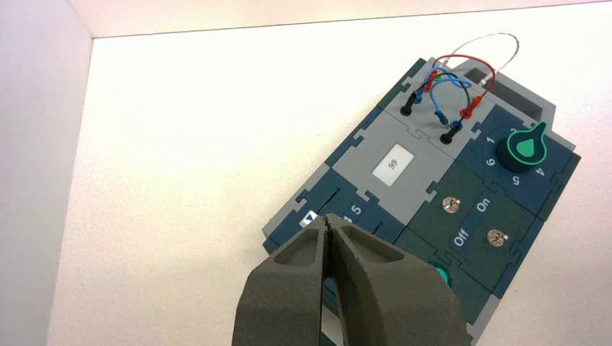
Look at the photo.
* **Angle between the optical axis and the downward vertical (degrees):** 22
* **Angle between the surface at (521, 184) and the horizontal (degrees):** 1
